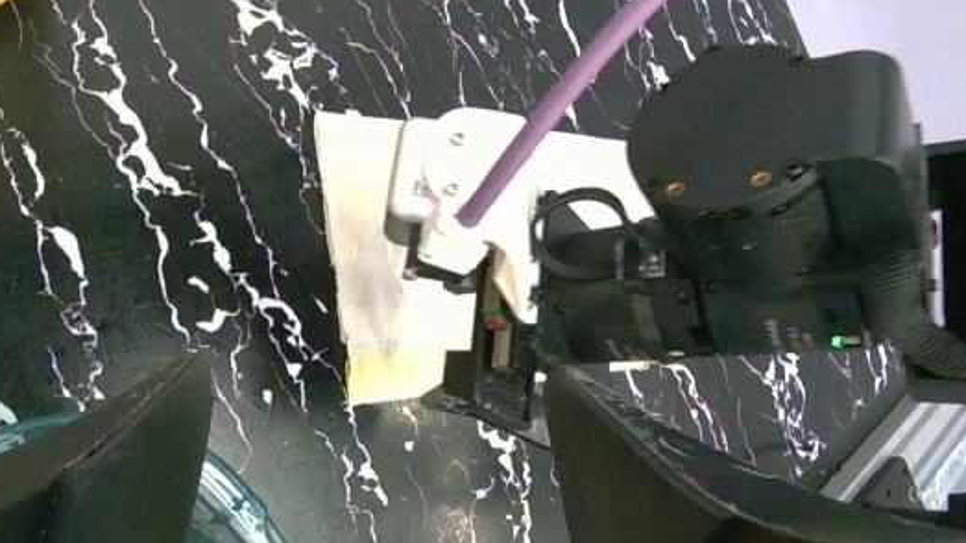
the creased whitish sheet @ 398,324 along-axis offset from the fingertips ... 17.8 centimetres
